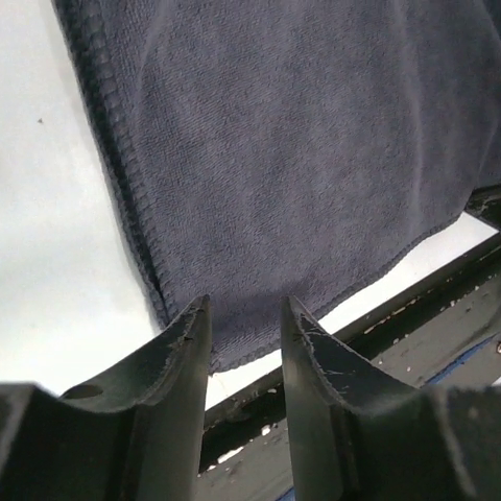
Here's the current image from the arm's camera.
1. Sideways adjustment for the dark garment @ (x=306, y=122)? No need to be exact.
right 3 centimetres
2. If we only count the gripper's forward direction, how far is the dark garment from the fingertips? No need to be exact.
about 10 centimetres
